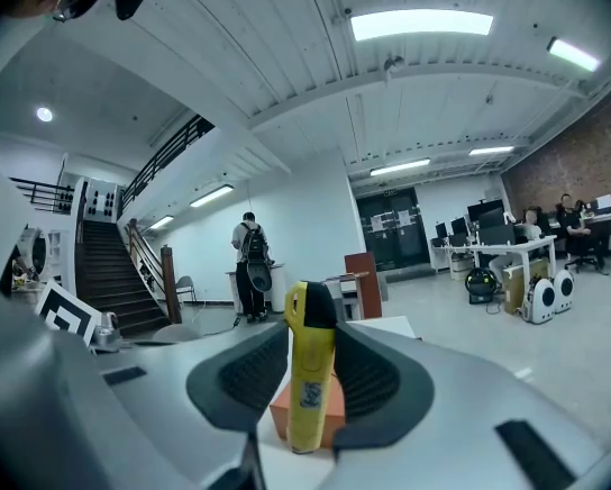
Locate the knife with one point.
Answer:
(311, 370)

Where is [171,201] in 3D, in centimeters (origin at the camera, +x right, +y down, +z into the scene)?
(-329.9, -103.9, 349.8)

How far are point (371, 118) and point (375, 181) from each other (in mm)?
2091

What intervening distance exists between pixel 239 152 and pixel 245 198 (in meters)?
1.131

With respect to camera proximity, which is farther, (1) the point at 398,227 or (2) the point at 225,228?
(1) the point at 398,227

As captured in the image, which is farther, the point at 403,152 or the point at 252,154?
the point at 403,152

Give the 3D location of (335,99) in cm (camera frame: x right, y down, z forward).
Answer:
(32.0, -163.2, 152.7)

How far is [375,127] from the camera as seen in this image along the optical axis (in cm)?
229.3

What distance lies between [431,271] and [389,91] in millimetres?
4315

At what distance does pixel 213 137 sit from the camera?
2.079 meters

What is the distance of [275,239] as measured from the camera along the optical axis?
321.5 centimetres

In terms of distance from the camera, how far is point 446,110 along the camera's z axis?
173.9 centimetres

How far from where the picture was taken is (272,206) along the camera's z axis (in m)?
3.264

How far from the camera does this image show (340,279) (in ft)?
7.390

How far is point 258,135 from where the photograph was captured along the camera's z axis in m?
2.175

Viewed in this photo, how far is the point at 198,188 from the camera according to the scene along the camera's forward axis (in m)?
3.298

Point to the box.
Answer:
[331,405]

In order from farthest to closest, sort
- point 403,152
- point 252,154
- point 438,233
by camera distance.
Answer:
1. point 438,233
2. point 403,152
3. point 252,154

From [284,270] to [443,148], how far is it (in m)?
4.185
